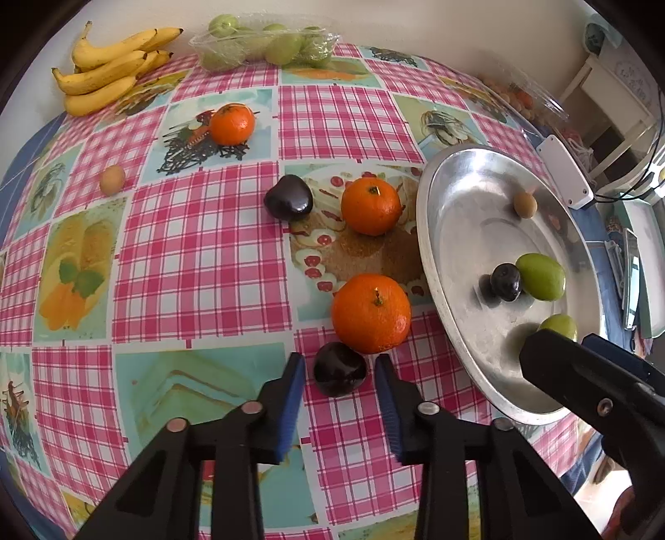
### Report the depth value at the spot at 385,460. Answer in centimetres. Just the number.
12.2

### Find the depth of the spot at 544,273. Answer in centimetres. Just the number.
14.7

### The spot at 197,354: less than 7 cm from camera? (yes/no)
No

### Tell me the distance between the camera and the spot at 242,299. Answer in centimetres. Just the number.
13.8

### what is distance of the spot at 471,420 to the camera
Answer in centimetres. Just the number.
13.7

### What is the depth value of the spot at 345,357? Answer in centimetres. Just the number.
12.1

### Tell me the distance between the camera and the spot at 384,290. Answer in centimetres. Just the number.
11.7

